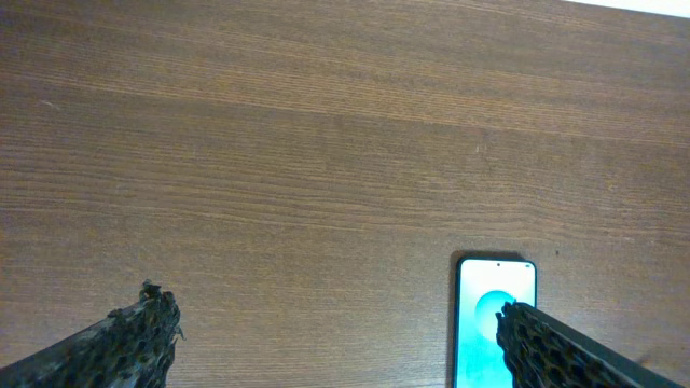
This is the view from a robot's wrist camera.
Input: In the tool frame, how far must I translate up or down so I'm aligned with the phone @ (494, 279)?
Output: Down: 14.0 cm.
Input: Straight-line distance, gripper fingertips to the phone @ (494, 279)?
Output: 26.9 cm.
